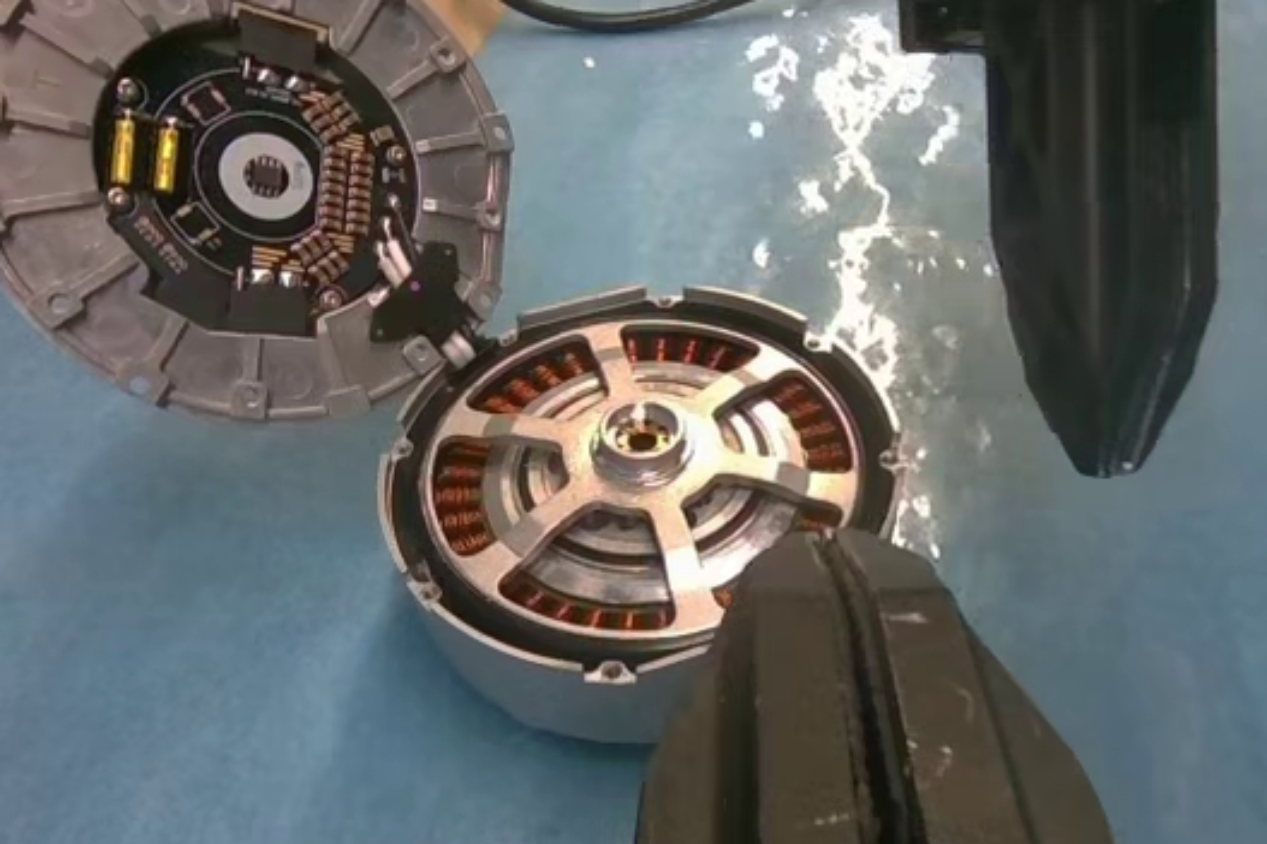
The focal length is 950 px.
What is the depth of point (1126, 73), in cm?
12.7
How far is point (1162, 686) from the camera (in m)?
0.17
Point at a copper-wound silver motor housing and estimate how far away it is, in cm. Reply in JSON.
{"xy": [583, 494], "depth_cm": 16.1}
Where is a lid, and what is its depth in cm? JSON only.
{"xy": [219, 109], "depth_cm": 17.0}
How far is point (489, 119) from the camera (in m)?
0.19
